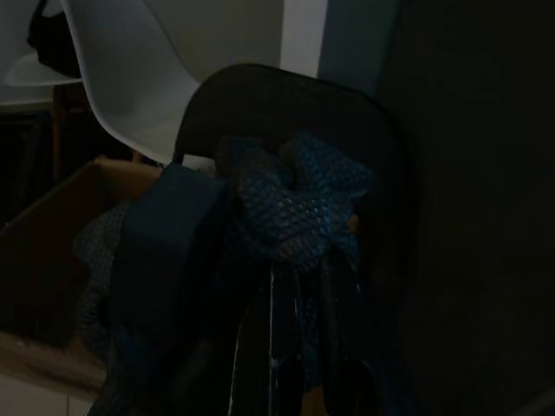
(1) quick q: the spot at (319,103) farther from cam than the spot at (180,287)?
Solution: Yes
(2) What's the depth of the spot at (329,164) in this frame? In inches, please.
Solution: 4.7 inches
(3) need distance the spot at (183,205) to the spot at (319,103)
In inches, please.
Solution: 19.8 inches
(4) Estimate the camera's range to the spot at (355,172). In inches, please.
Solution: 4.9 inches
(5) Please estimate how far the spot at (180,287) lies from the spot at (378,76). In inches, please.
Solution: 24.3 inches
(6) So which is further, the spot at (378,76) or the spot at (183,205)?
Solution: The spot at (378,76)
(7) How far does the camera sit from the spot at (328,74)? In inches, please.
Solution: 22.6 inches
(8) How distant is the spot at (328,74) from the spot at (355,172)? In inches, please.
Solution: 19.5 inches
